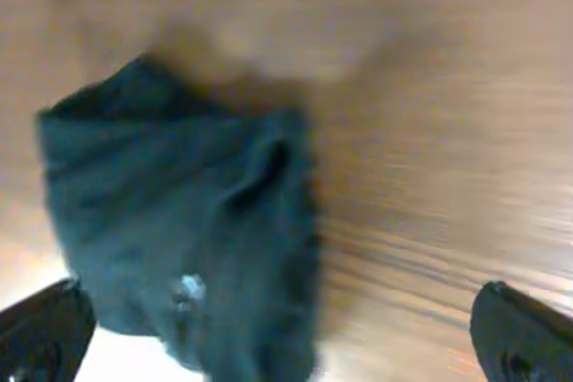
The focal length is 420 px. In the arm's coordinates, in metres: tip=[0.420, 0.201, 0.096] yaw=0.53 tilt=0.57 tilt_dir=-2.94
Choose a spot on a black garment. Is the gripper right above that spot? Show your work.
Black garment: at (179, 201)
Spot straight below the gripper: (405, 179)
Gap right in the picture ≈ -0.085 m
Gap up in the picture ≈ -0.010 m
Picture right, in the arm's axes = (cos(yaw), sin(yaw)) = (cos(0.53), sin(0.53)) = (0.863, 0.506)
Picture up, in the arm's axes = (-sin(yaw), cos(yaw)) = (-0.506, 0.863)
Move = gap right × picture right + gap up × picture up = -0.085 × (0.863, 0.506) + (-0.010) × (-0.506, 0.863) = (-0.068, -0.052) m
New position = tip + move = (0.420, 0.201) + (-0.068, -0.052) = (0.352, 0.149) m
Distance to move = √((-0.068)² + (-0.052)²) = 0.086 m
Lined up (within 0.02 m)? 0.086 ≥ 0.02, so no
